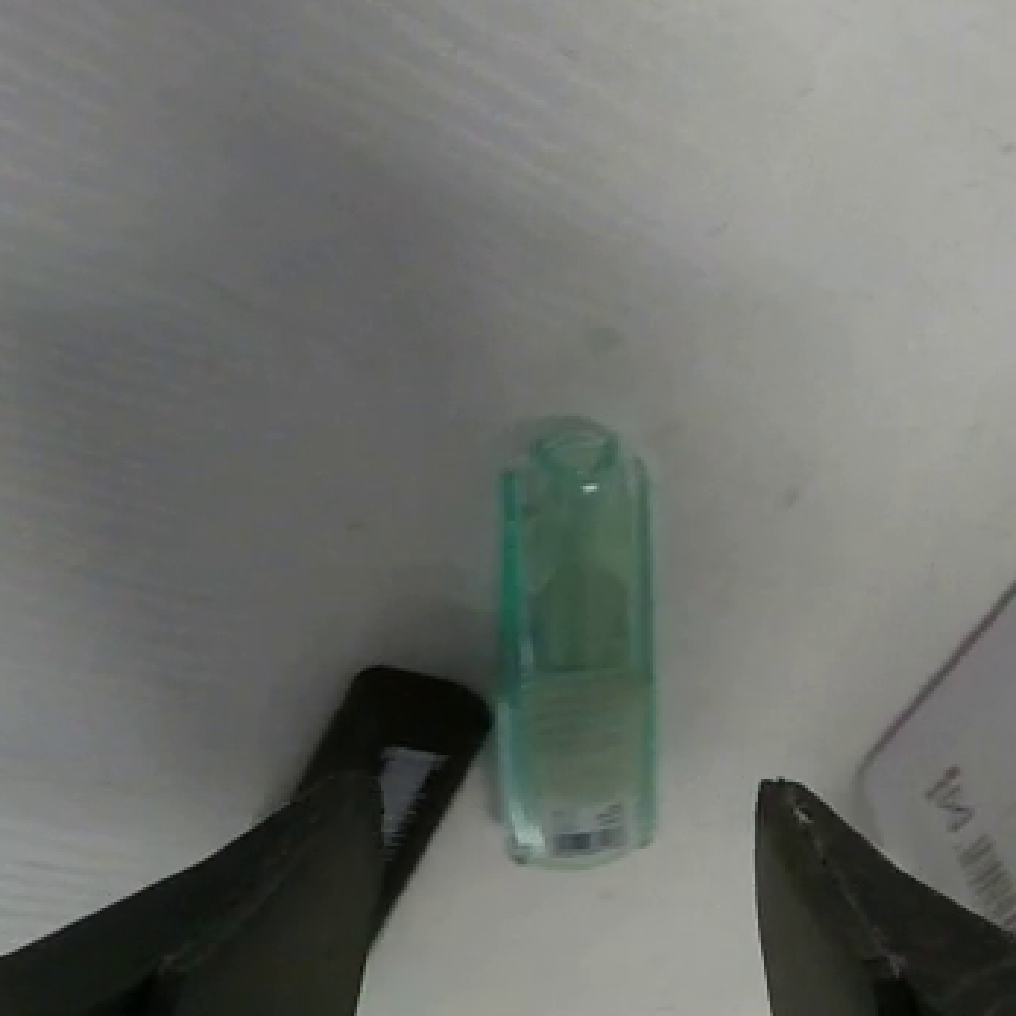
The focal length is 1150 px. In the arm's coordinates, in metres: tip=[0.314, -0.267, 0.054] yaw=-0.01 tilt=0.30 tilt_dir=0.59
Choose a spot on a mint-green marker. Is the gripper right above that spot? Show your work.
Mint-green marker: pixel (569, 639)
Where the gripper would land: (517, 646)
Offset right in the image ≈ 0.008 m
Offset up in the image ≈ 0.000 m
Image right, in the arm's axes = (cos(yaw), sin(yaw)) = (cos(-0.01), sin(-0.01)) = (1.000, -0.010)
Image up, in the arm's axes = (-sin(yaw), cos(yaw)) = (0.010, 1.000)
Move = offset right · image right + offset up · image up = 0.008 · (1.000, -0.010) + 0.000 · (0.010, 1.000) = (0.008, 0.000) m
Goal = tip + move = (0.314, -0.267) + (0.008, 0.000) = (0.322, -0.267) m
Distance to move = √(0.008² + 0.000²) = 0.008 m
Lined up (within 0.02 m)? 0.008 < 0.02, so yes
